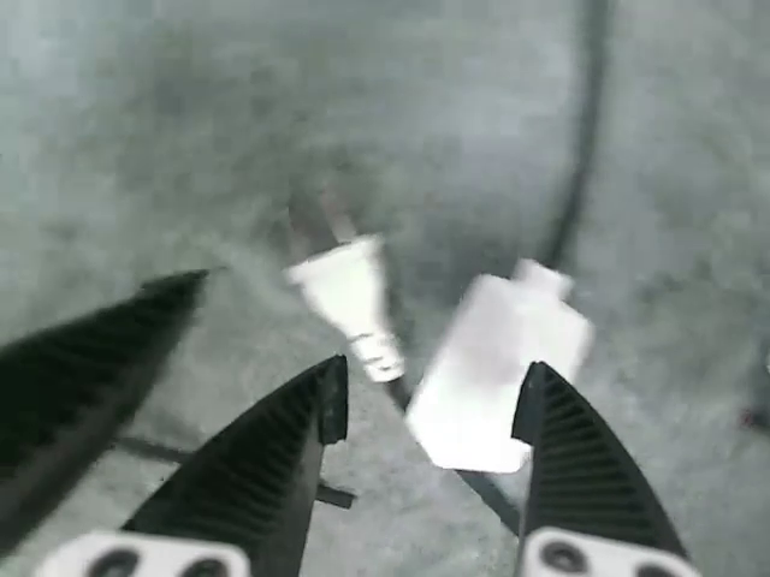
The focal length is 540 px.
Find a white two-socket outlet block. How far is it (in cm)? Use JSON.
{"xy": [514, 323], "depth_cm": 13.7}
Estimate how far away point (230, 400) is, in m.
0.164
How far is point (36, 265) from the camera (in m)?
0.151
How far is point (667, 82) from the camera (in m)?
0.134
